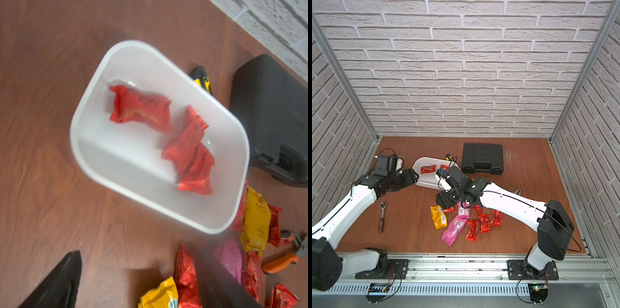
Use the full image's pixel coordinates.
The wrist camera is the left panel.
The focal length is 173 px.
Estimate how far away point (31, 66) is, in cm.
21.4
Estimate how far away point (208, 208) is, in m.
0.272
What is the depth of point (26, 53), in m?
0.213
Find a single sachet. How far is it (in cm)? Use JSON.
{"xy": [139, 107], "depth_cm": 22.5}
